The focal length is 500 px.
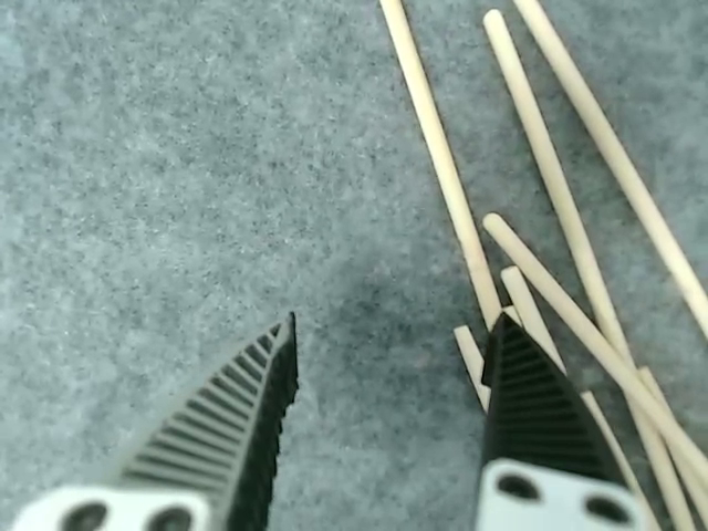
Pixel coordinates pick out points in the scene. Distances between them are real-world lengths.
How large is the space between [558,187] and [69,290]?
0.154 metres

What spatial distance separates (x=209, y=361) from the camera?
15.3 centimetres

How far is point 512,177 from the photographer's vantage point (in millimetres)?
158

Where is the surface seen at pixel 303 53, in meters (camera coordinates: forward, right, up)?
(0.156, -0.015, 0.067)

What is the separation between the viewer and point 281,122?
156 mm

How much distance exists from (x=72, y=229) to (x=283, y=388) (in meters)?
0.089

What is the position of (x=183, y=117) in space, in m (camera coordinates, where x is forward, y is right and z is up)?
(0.154, -0.052, 0.046)

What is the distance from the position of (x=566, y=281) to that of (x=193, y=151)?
0.406 ft

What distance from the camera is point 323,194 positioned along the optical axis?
0.510 ft

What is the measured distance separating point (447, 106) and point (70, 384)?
0.144 meters

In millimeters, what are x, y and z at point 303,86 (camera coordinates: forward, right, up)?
(156, -15, 56)

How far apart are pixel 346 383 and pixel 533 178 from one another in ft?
0.286

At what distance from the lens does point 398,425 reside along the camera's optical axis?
0.154 metres

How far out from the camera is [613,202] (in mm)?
158

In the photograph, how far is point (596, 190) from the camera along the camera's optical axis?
0.520 feet

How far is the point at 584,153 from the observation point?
159 mm

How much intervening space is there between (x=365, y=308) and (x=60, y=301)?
93 mm

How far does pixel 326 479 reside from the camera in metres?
0.153
